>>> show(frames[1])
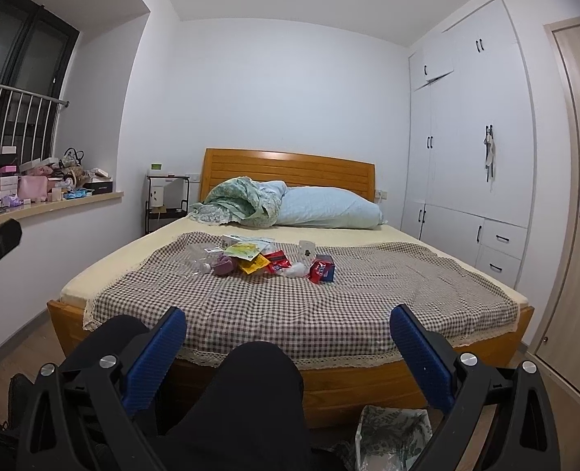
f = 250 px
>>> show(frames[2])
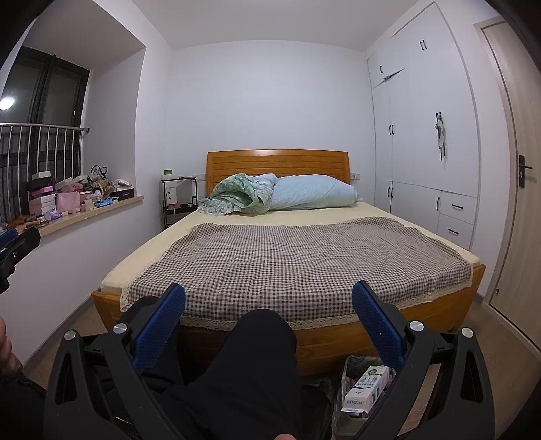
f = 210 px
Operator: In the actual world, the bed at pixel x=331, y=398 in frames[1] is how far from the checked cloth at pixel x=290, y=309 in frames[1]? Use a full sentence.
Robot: Going straight from the bed at pixel x=331, y=398 in frames[1] to the checked cloth at pixel x=290, y=309 in frames[1] covers 28.1 cm.
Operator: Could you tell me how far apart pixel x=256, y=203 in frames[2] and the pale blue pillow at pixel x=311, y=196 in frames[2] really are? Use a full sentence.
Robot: A string stretched from pixel x=256, y=203 in frames[2] to the pale blue pillow at pixel x=311, y=196 in frames[2] would measure 51.1 cm.
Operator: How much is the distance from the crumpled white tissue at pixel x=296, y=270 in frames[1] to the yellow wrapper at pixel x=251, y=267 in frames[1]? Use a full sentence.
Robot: Measured point to point, the crumpled white tissue at pixel x=296, y=270 in frames[1] and the yellow wrapper at pixel x=251, y=267 in frames[1] are 15.1 cm apart.
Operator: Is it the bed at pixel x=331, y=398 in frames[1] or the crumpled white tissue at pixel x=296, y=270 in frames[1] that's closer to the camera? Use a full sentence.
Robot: The nearer to the camera, of the bed at pixel x=331, y=398 in frames[1] and the crumpled white tissue at pixel x=296, y=270 in frames[1], is the bed.
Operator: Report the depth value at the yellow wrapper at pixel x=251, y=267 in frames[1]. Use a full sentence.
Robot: Measured from the camera, the yellow wrapper at pixel x=251, y=267 in frames[1] is 73.6 cm away.
